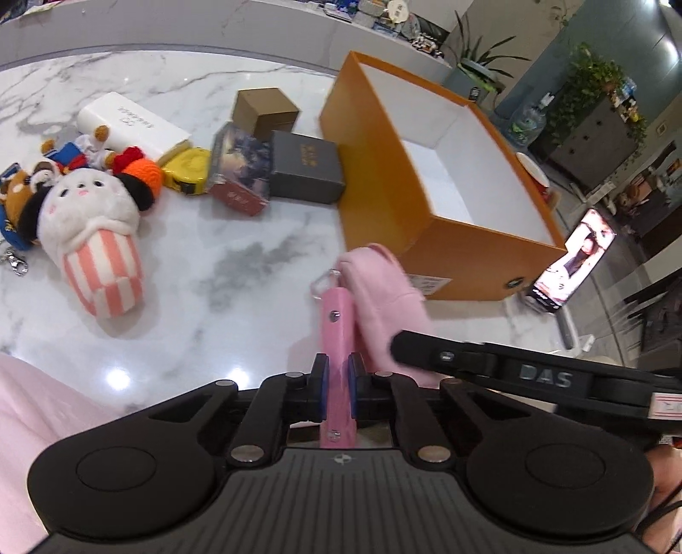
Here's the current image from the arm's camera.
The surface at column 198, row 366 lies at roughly 19.9 cm from the camera.
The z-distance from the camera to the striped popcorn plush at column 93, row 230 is 15.1 cm.
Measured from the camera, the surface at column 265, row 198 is 26.4 cm away.
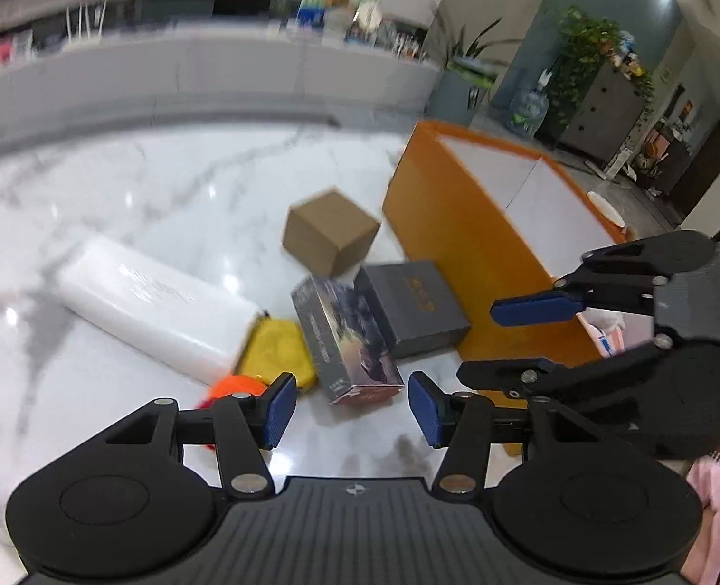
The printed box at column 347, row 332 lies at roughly 21.7 cm from the camera.
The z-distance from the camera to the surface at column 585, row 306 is 16.0 cm.
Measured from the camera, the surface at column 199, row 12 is 111.0 cm away.
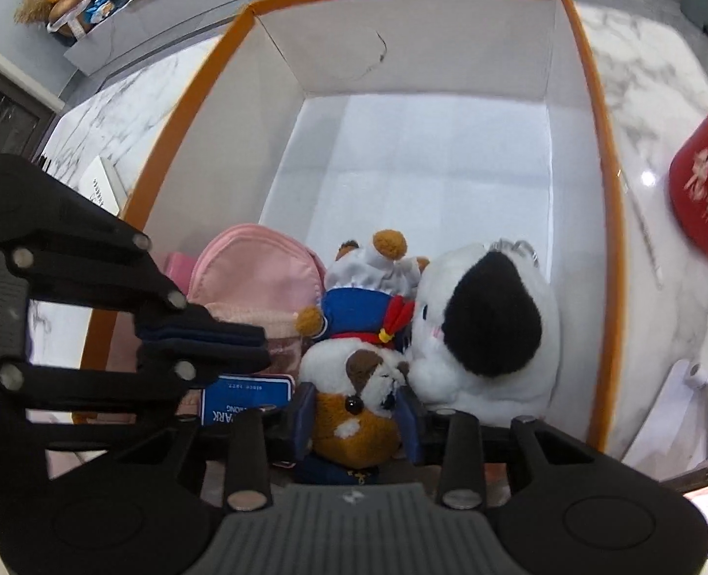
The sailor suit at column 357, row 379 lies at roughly 13.4 cm from the camera.
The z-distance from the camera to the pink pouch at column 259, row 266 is 17.7 cm.
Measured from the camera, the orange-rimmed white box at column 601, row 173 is 10.8 cm away.
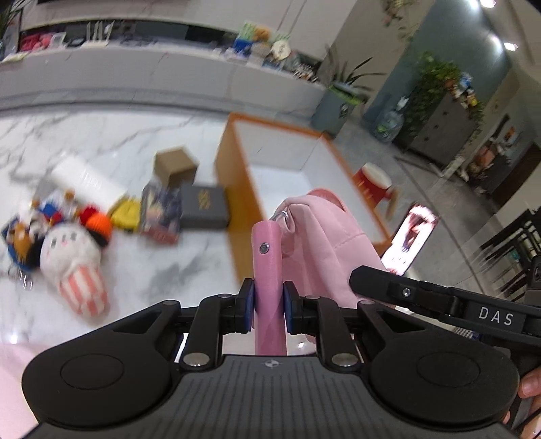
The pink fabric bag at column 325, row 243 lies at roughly 17.2 cm from the camera.
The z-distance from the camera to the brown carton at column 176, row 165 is 38.1 cm.
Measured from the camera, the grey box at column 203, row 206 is 36.3 cm away.
